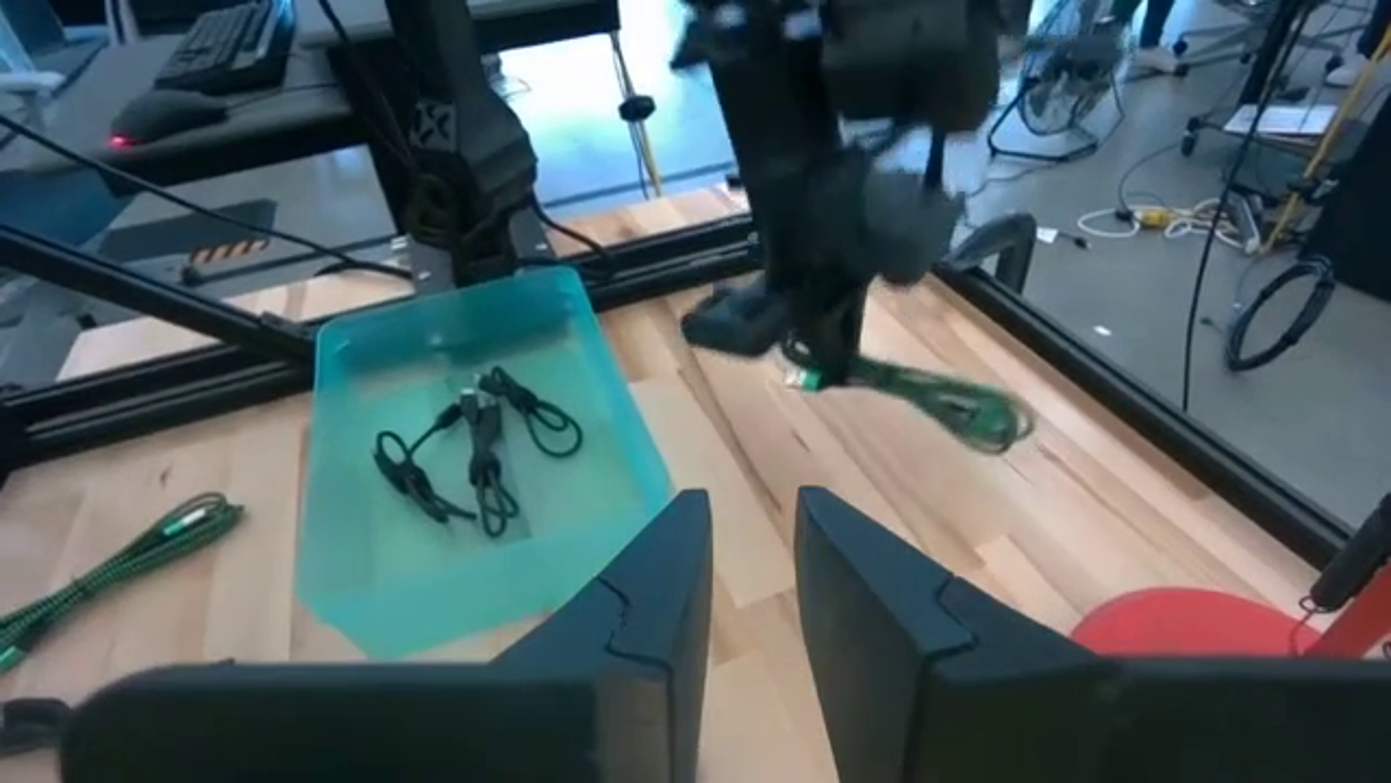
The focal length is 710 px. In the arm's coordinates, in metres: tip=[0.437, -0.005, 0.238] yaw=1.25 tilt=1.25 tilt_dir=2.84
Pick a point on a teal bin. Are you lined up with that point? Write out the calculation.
Teal bin: pixel (414, 583)
Where the gripper would land if lowered straight down: below the picture
Gap right in the picture ≈ -0.155 m
Gap up in the picture ≈ 0.131 m
Picture right, in the arm's axes = (cos(yaw), sin(yaw)) = (cos(1.25), sin(1.25)) = (0.315, 0.949)
Picture up, in the arm's axes = (-sin(yaw), cos(yaw)) = (-0.949, 0.315)
Move = gap right · picture right + gap up · picture up = -0.155 · (0.315, 0.949) + 0.131 · (-0.949, 0.315) = (-0.173, -0.106) m
Goal = tip + move = (0.437, -0.005) + (-0.173, -0.106) = (0.264, -0.111) m
Distance to move = √((-0.173)² + (-0.106)²) = 0.203 m
Lined up (within 0.02 m)? 0.203 ≥ 0.02, so no
